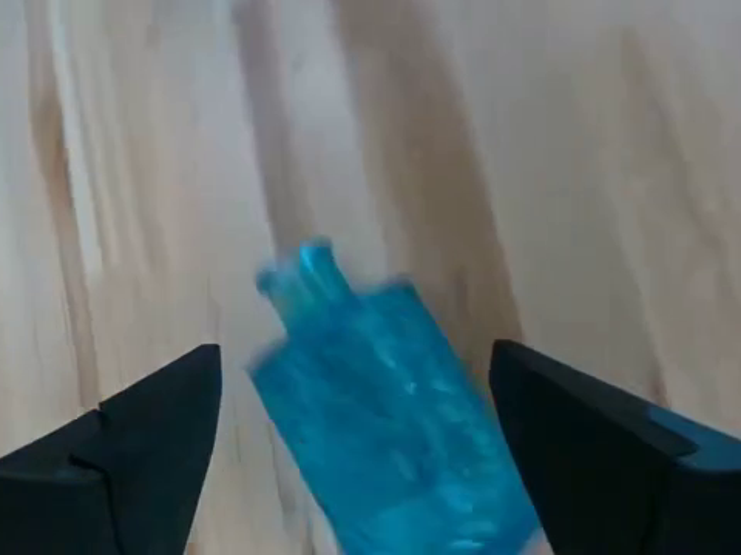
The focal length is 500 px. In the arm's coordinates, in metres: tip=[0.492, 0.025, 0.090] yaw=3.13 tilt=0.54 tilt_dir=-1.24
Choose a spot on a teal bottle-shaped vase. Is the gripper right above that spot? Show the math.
Teal bottle-shaped vase: at (385, 401)
Going straight down, the gripper lands at: (375, 359)
Error right in the image ≈ 0.003 m
Error up in the image ≈ -0.013 m
Image right, in the arm's axes = (cos(yaw), sin(yaw)) = (cos(3.13), sin(3.13)) = (-1.000, 0.012)
Image up, in the arm's axes = (-sin(yaw), cos(yaw)) = (-0.012, -1.000)
Move = error right × image right + error up × image up = 0.003 × (-1.000, 0.012) + (-0.013) × (-0.012, -1.000) = (-0.003, 0.013) m
New position = tip + move = (0.492, 0.025) + (-0.003, 0.013) = (0.489, 0.038) m
Distance to move = √((-0.003)² + 0.013²) = 0.013 m
Lined up (within 0.02 m)? 0.013 < 0.02, so yes
